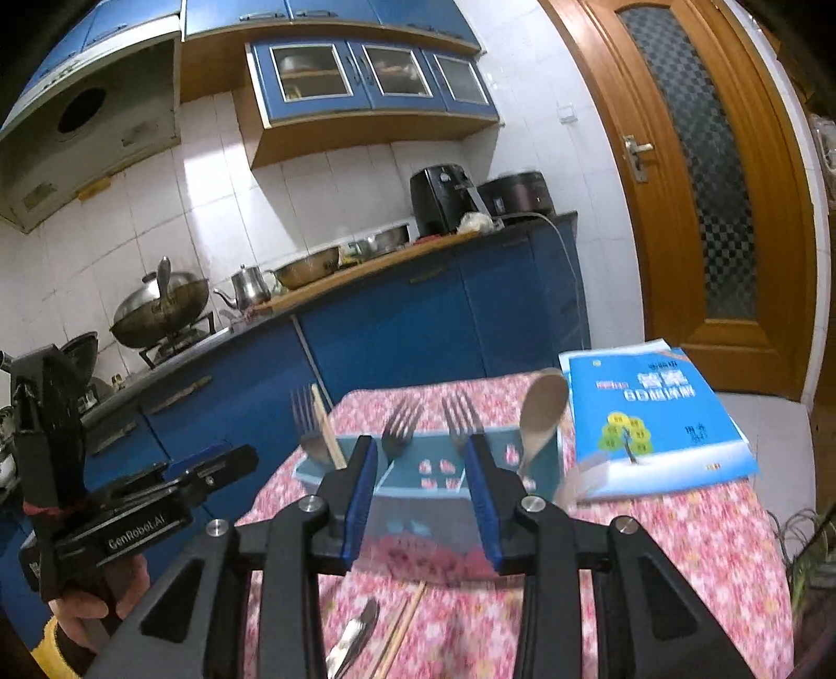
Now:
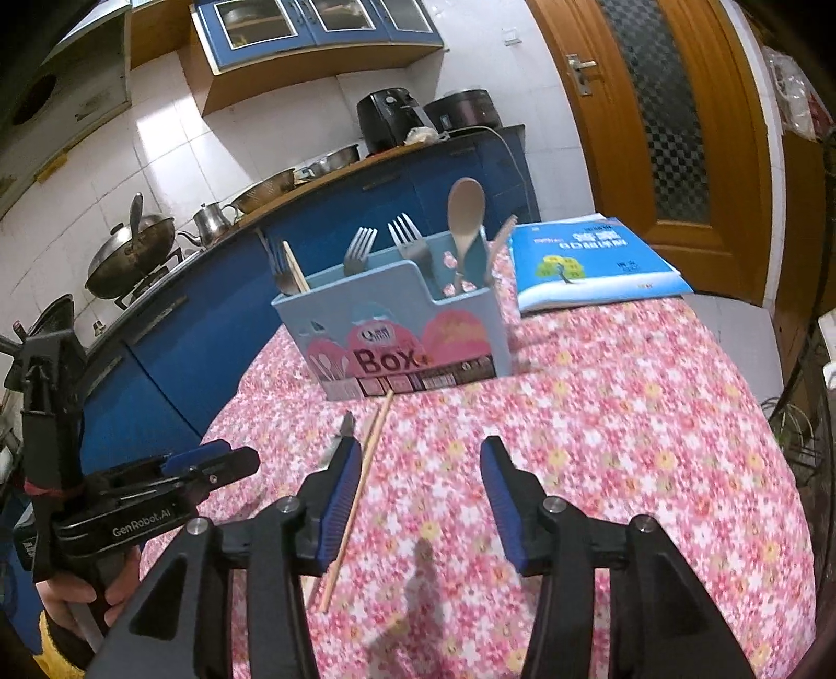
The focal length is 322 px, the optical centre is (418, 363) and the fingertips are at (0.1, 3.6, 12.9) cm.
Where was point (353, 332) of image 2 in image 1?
[389, 536]
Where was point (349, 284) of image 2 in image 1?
[391, 499]
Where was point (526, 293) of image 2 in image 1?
[588, 475]
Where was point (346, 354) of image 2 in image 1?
[376, 547]
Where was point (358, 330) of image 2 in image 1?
[394, 537]
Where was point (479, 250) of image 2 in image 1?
[551, 456]
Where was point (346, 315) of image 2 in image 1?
[381, 521]
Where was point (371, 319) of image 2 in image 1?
[411, 533]
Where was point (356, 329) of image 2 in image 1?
[392, 535]
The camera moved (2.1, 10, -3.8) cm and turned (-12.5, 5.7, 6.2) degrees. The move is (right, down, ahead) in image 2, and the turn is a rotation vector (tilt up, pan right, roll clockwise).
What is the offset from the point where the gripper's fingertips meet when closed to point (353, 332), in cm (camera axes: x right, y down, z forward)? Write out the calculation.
Same point in image 1: (389, 536)
Lens distortion: too large to triangulate
Estimated depth ≈ 25.2 cm
Right of the camera = (x − centre x) × depth / focal length = (353 − 418) × 25.2 / 322 = -5.1 cm
Down from the camera = (y − centre y) × depth / focal length = (332 − 363) × 25.2 / 322 = -2.4 cm
Offset = (right, down, depth) − fingertips = (-5.1, -2.4, 25.2) − (0.1, 3.6, 12.9) = (-5.2, -6.0, 12.3) cm
Is that point where the fingertips would close? no
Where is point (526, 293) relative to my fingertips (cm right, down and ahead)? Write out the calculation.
Same point in image 1: (588, 475)
Lens distortion: too large to triangulate
Estimated depth ≈ 31.3 cm
Right of the camera ≈ 11.1 cm
Down from the camera ≈ -7.2 cm
Offset = (right, down, depth) − fingertips = (11.1, -7.2, 31.3) − (0.1, 3.6, 12.9) = (11.0, -10.8, 18.4) cm
Is that point where the fingertips would close? no
